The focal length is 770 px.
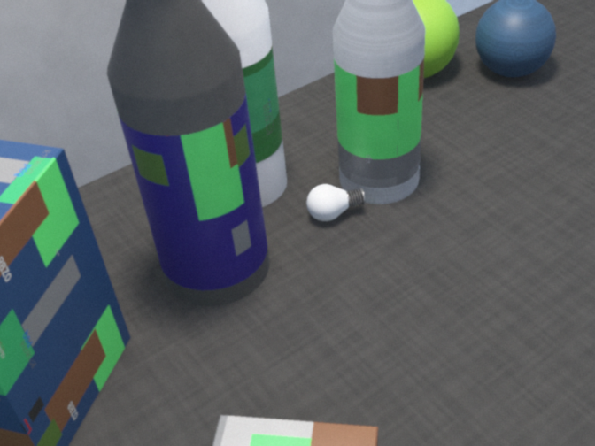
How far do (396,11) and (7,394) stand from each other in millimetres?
298

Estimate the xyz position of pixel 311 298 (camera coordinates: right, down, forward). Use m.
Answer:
(0.009, 0.048, 0.486)

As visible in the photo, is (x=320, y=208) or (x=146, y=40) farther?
(x=320, y=208)

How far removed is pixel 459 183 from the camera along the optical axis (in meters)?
0.556

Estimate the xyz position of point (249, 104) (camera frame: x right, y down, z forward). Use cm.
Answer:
(-3.1, -7.6, 49.4)

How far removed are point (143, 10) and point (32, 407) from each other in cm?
20.0

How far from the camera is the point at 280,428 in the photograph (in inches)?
15.31

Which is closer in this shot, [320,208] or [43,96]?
[320,208]

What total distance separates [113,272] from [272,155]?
13.2 centimetres

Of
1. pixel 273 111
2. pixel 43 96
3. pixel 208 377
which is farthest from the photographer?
pixel 43 96

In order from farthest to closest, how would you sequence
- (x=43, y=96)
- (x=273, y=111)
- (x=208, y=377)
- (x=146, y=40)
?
(x=43, y=96) > (x=273, y=111) > (x=208, y=377) > (x=146, y=40)

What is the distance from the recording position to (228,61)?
0.395 m

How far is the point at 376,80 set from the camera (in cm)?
47.7

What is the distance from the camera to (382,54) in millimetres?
464

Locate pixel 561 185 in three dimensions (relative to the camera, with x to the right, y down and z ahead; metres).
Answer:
(0.191, -0.027, 0.547)

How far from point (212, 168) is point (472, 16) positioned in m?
0.419

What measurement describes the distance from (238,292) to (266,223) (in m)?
0.072

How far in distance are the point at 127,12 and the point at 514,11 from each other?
0.351 m

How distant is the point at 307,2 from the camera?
3.199 ft

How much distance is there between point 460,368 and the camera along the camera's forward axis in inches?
17.25

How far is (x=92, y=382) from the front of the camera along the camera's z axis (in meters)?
0.436

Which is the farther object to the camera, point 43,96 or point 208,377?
point 43,96

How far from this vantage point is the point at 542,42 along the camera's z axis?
610 millimetres
